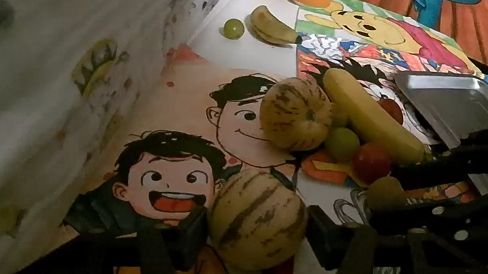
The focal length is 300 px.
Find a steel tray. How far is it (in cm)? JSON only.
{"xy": [452, 106], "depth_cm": 31.9}
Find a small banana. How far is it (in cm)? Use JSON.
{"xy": [271, 27], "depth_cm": 35.2}
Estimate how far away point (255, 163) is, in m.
0.213
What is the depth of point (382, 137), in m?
0.218
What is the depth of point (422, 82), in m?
0.340
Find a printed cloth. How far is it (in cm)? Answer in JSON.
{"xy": [51, 41], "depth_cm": 8.8}
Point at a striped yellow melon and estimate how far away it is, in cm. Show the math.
Location: (258, 220)
Edges: (215, 195), (296, 253)
Span in pixels = √((296 - 215)² + (253 - 195)²) = 100 px
Real span ≈ 4.5 cm
Depth = focal length · real span / span in pixels = 300 · 4.5 / 100 = 13.5 cm
